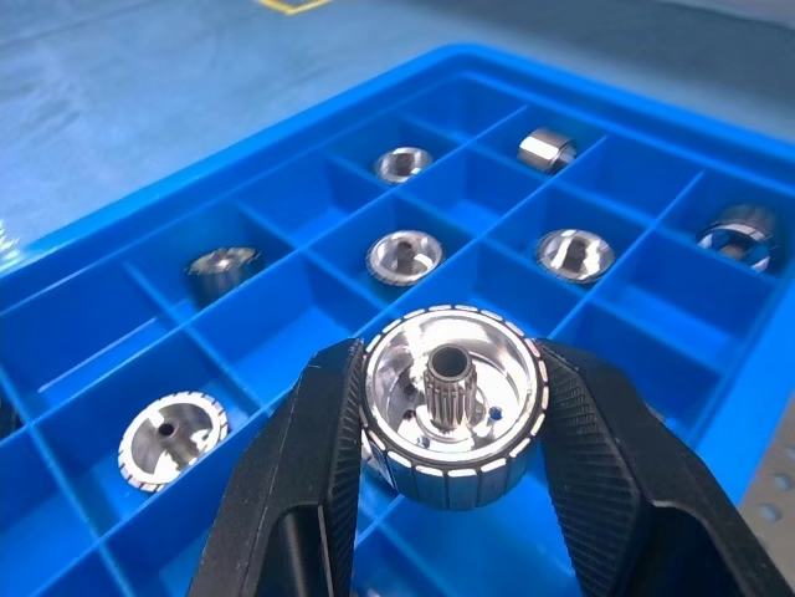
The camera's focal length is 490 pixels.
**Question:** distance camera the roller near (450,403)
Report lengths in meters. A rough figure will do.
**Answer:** 0.08 m

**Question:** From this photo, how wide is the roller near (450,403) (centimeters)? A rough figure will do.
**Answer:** 3 cm

